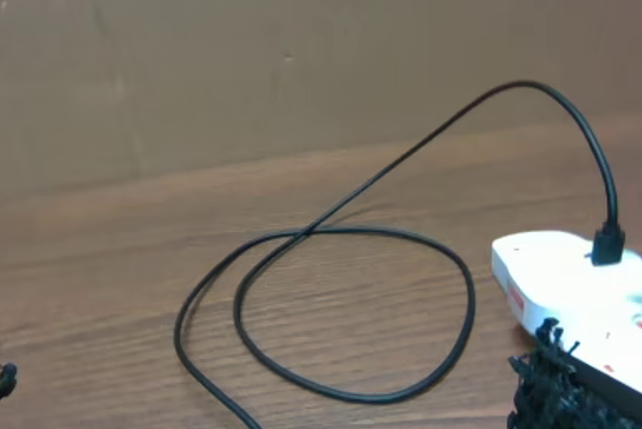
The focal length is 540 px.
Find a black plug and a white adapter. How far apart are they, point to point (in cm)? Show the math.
Black plug: at (609, 241), depth: about 28.4 cm
White adapter: at (597, 297), depth: about 27.9 cm
Gap across the image: about 3.0 cm
Depth gap = 28.4 - 27.9 = 0.5 cm
Distance = sqrt(gap across the image^2 + depth gap^2) = sqrt(3.0^2 + 0.5^2) = 3.0 cm
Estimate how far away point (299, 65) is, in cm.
59.9
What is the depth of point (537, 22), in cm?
57.1
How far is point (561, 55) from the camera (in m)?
0.584
